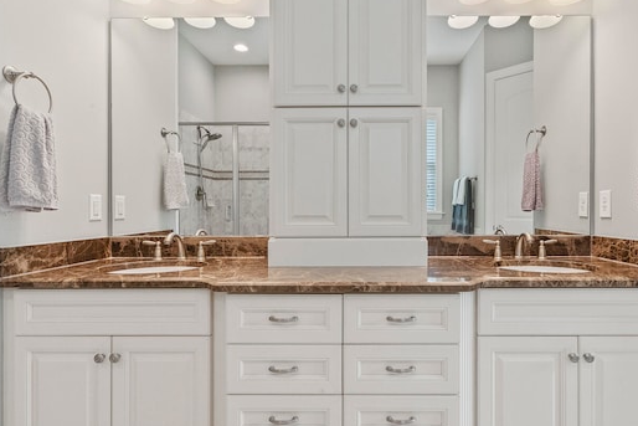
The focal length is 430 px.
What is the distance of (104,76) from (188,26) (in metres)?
0.47

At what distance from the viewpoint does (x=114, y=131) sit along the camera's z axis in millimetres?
2143

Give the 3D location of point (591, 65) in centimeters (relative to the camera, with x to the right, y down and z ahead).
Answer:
(130, -70, 196)

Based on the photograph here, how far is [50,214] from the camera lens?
5.74 ft

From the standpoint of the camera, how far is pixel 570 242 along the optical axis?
2.02 meters

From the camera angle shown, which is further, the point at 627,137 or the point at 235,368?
the point at 627,137

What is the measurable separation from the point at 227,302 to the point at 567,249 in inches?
64.1

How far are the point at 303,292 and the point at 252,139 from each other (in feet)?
3.06

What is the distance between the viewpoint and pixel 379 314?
4.61ft

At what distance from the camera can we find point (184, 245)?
7.03ft

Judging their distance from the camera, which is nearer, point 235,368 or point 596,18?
point 235,368

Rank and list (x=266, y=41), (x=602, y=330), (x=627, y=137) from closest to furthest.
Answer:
(x=602, y=330) → (x=627, y=137) → (x=266, y=41)

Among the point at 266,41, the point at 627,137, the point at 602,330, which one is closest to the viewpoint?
the point at 602,330

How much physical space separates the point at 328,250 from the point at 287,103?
65 cm

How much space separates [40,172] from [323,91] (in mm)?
1081

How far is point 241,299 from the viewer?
1.43 m

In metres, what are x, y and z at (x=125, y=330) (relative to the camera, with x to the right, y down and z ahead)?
(-0.65, 0.40, 1.49)

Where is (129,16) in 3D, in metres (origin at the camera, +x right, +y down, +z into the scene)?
(-0.93, -0.96, 2.15)

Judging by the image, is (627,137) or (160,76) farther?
(160,76)

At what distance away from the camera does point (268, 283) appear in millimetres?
1409

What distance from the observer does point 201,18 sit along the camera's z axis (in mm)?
2113

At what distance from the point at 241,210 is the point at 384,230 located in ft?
2.34

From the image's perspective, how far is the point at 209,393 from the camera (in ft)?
4.83
